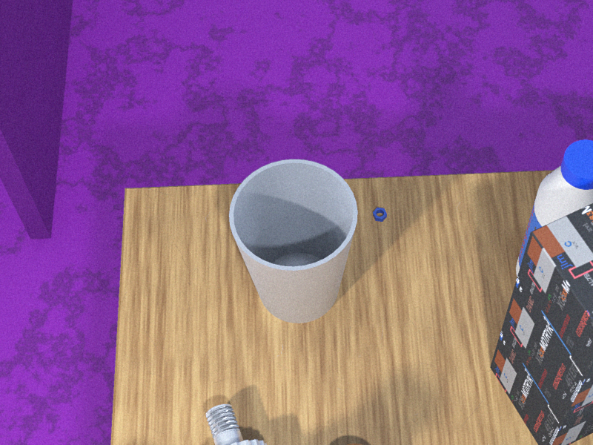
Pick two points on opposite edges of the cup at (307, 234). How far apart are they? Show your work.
Physical size: about 8.3 cm
Endpoints: (244, 262), (356, 213)
Apparent size = sqrt((356 - 244)^2 + (262 - 213)^2) = 122 px
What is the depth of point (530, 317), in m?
0.70
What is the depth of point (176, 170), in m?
2.00
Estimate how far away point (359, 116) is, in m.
2.05
